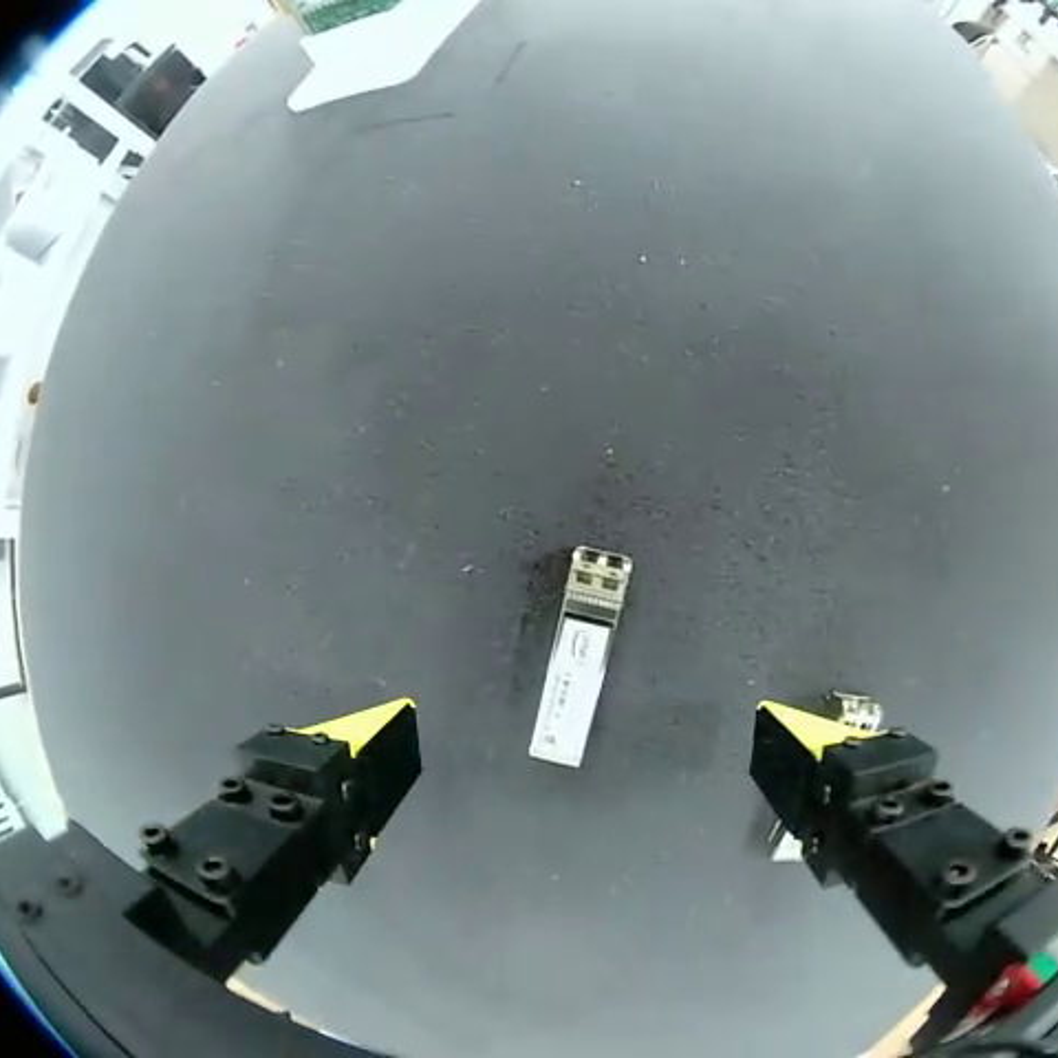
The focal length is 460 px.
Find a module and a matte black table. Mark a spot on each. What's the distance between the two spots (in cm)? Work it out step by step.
Module: at (580, 657), depth ~ 11.3 cm
Matte black table: at (629, 289), depth ~ 11.9 cm
Difference across the image ~ 10.2 cm
Depth difference = 11.9 - 11.3 = 0.6 cm
Total distance = sqrt(difference across the image**2 + depth difference**2) = sqrt(10.2**2 + 0.6**2) = 10.2 cm
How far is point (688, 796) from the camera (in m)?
0.117
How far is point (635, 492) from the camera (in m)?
0.119
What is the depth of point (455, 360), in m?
0.122
